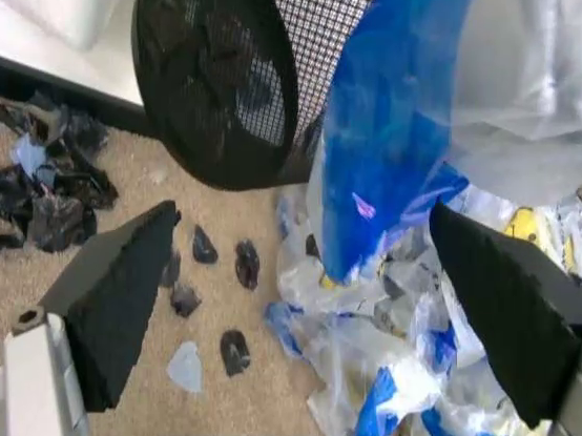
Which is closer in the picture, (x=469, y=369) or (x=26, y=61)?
(x=26, y=61)

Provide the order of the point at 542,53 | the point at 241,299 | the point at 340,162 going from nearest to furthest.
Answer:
the point at 542,53, the point at 340,162, the point at 241,299

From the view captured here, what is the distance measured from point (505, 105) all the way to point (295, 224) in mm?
694

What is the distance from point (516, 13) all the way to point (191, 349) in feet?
1.67

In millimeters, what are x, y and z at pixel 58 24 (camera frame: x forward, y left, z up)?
(276, 199, 124)

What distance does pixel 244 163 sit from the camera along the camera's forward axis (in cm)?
34.5

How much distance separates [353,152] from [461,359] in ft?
2.44

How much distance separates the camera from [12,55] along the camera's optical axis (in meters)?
0.40

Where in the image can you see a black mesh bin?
(217, 77)

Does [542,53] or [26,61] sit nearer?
[542,53]

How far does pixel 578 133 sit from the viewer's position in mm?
101

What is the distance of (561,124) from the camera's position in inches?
3.92

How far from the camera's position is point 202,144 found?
0.32 meters

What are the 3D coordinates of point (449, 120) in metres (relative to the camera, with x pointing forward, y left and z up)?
(0.113, -0.052, 0.024)

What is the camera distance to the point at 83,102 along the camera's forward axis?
486 mm

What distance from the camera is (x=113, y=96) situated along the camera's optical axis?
510 mm

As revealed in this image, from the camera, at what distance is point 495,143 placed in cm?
11.4

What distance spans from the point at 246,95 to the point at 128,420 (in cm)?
33.2
